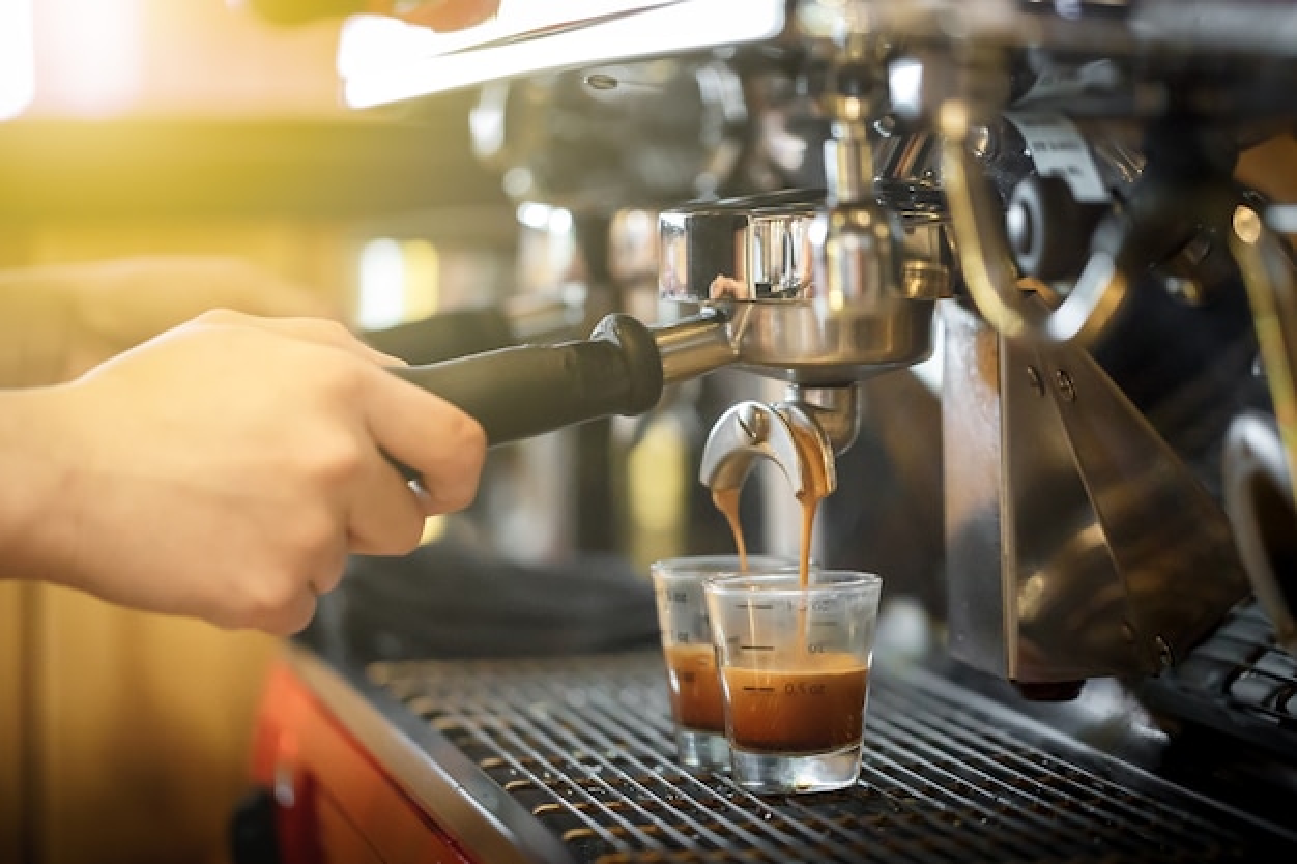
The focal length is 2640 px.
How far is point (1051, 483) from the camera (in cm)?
78.7
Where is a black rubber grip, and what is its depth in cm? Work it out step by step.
Pixel: (552, 382)
Edges: (392, 371), (661, 367)
Span in the image = √((661 - 392)² + (371 - 367)²) = 269 px
Real span ≈ 7.5 cm
Depth = focal length · real span / span in the image = 2640 · 7.5 / 269 = 73.6 cm
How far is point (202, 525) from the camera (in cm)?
69.6
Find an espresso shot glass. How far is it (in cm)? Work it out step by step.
Pixel: (794, 674)
Edges: (794, 572), (794, 792)
Span in the image = 792 - 572 = 220 px
Real span ≈ 6.4 cm
Depth = focal length · real span / span in the image = 2640 · 6.4 / 220 = 76.8 cm
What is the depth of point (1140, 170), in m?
0.757
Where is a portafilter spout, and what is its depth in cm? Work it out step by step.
Pixel: (782, 444)
Edges: (701, 463), (856, 425)
Span in the image = √((856 - 701)² + (463 - 425)²) = 160 px
Real span ≈ 4.7 cm
Depth = focal length · real span / span in the image = 2640 · 4.7 / 160 = 77.5 cm
